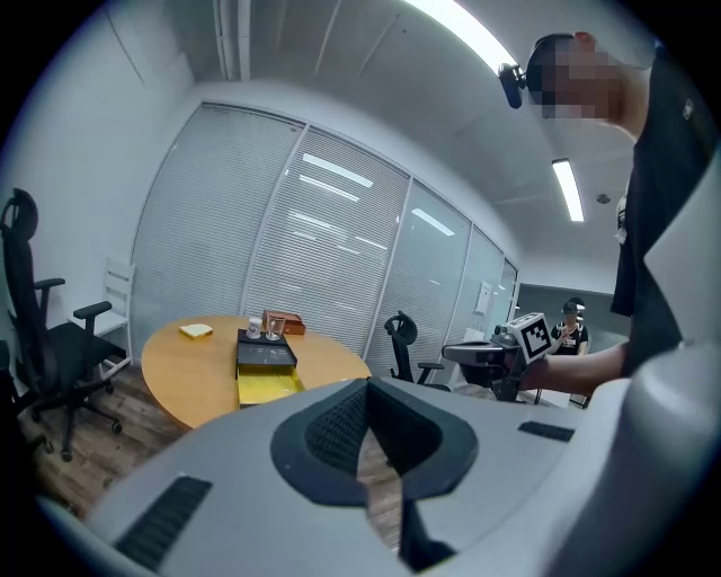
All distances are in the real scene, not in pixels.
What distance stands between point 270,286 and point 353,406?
1305mm

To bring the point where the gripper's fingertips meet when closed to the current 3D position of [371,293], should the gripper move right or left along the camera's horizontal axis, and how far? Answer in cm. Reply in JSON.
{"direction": "right", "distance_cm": 7.2}

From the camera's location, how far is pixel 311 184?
3.959ft

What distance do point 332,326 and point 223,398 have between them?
1.088 meters

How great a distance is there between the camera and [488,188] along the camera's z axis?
2185mm

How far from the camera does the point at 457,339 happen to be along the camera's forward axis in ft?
7.012

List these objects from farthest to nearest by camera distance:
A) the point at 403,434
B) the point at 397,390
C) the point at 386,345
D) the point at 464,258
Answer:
the point at 464,258, the point at 386,345, the point at 397,390, the point at 403,434

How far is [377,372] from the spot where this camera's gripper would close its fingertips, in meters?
1.758

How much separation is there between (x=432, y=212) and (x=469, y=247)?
0.783 m

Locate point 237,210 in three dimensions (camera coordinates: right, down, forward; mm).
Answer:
(-928, -595, 1026)

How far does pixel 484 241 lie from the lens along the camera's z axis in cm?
219.9

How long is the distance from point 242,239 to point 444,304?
6.984 feet

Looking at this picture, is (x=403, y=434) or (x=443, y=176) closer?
(x=403, y=434)

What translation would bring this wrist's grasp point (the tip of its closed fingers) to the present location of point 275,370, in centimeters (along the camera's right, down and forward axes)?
(-32.7, 24.1, 44.2)

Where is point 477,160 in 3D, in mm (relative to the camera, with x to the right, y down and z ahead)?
(1691, -1917, 1861)

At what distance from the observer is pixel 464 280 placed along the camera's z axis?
6.716 feet

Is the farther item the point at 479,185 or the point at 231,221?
the point at 479,185

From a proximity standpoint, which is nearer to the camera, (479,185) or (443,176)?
(443,176)

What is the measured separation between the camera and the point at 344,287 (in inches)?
55.84

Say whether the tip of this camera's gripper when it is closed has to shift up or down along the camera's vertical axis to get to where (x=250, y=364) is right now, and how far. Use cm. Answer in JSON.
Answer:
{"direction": "down", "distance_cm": 18.2}

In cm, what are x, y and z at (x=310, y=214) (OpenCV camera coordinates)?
(-40.7, -59.3, 123.8)

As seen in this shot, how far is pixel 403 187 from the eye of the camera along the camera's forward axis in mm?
1544

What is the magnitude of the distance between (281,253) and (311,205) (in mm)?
443

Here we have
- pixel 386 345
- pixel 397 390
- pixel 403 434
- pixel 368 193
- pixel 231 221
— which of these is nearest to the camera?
pixel 403 434

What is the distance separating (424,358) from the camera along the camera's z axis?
75.11 inches

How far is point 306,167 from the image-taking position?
1.171 metres

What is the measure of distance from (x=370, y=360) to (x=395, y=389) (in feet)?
5.404
